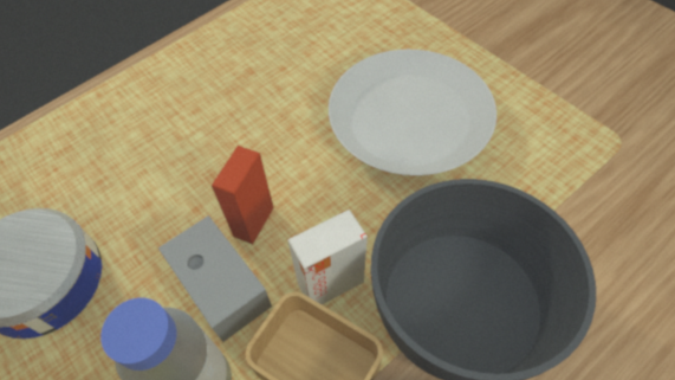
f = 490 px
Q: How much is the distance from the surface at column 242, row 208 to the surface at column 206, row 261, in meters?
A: 0.041
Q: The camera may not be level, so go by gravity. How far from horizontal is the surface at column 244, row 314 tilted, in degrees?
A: 90
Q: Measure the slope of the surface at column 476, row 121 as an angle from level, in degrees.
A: 36
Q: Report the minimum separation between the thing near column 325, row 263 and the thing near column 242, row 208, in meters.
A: 0.046
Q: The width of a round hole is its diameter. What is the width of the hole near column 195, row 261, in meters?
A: 0.011
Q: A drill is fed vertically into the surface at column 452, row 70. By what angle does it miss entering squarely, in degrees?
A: 38
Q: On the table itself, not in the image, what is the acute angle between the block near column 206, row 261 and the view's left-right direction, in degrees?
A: 51
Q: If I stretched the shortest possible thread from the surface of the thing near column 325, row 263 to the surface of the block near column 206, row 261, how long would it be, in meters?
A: 0.022
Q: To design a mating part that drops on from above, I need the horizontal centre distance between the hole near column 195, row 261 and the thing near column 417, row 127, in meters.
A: 0.205
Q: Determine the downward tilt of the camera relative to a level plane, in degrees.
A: 57
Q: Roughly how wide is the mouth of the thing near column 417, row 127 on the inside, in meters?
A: 0.129
